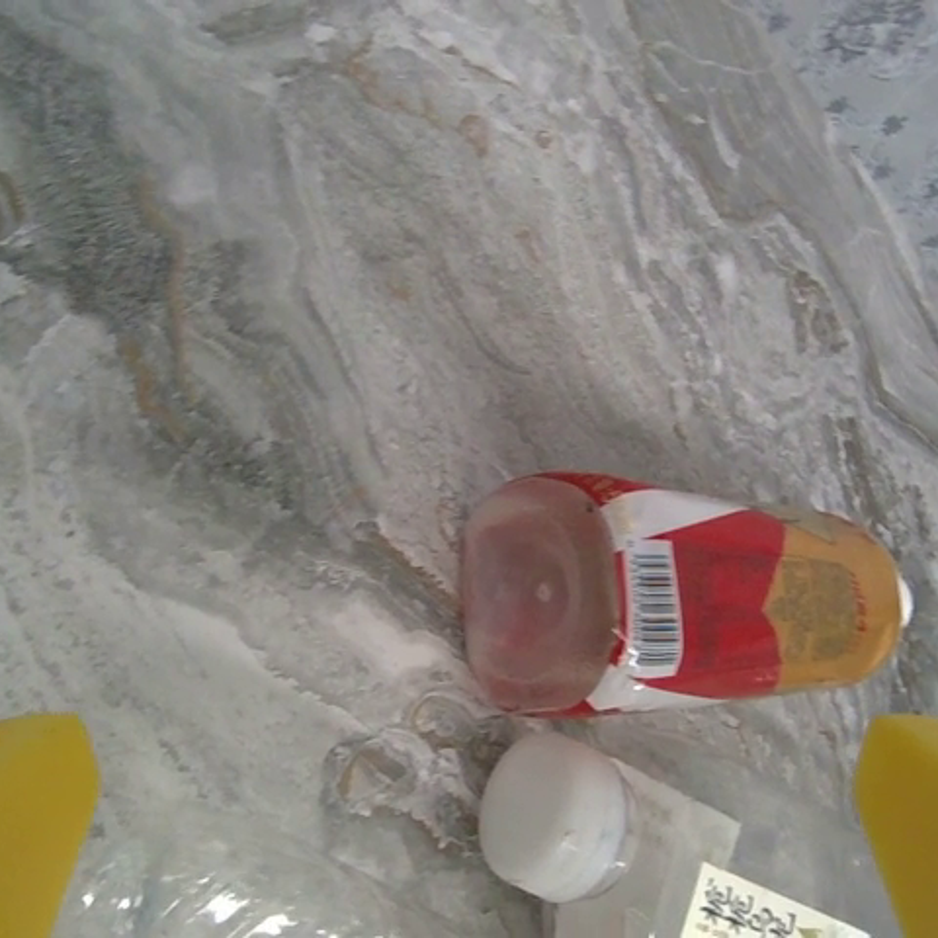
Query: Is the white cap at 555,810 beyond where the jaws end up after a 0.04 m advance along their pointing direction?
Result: Yes.
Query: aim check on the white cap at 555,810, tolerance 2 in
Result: No.
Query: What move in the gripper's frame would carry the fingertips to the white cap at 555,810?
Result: Right: 0.022 m, down: 0.091 m and forward: 0.070 m.
